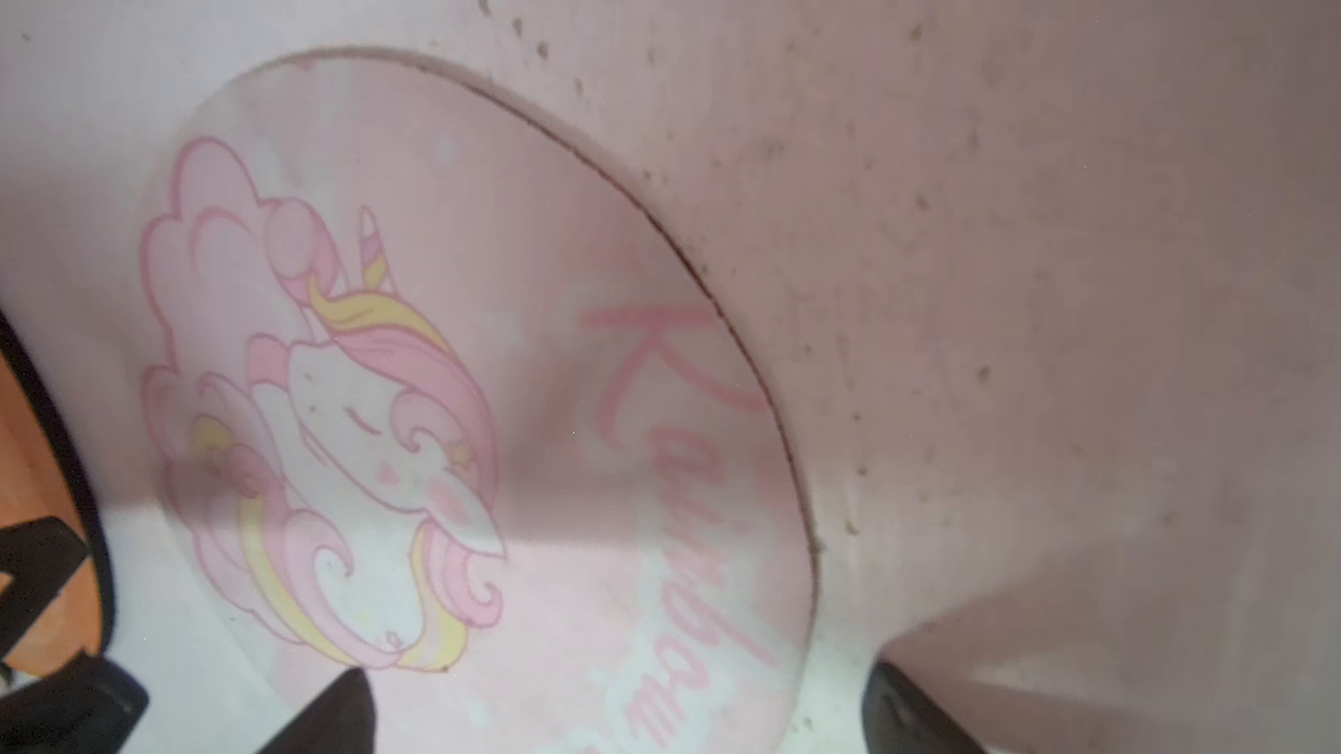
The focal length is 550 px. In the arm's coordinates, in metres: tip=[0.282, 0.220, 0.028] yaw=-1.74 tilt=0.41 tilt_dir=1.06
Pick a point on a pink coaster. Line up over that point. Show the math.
Pink coaster: at (478, 480)
Where the gripper would land: (666, 630)
Error right in the picture ≈ -0.042 m
Error up in the picture ≈ 0.022 m
Picture right, in the arm's axes = (cos(yaw), sin(yaw)) = (cos(-1.74), sin(-1.74)) = (-0.168, -0.986)
Picture up, in the arm's axes = (-sin(yaw), cos(yaw)) = (0.986, -0.168)
Move = error right × picture right + error up × picture up = -0.042 × (-0.168, -0.986) + 0.022 × (0.986, -0.168) = (0.029, 0.038) m
New position = tip + move = (0.282, 0.220) + (0.029, 0.038) = (0.311, 0.258) m
Length of the move = √(0.029² + 0.038²) = 0.048 m
Already lined up (within 0.02 m)? 0.048 ≥ 0.02, so no
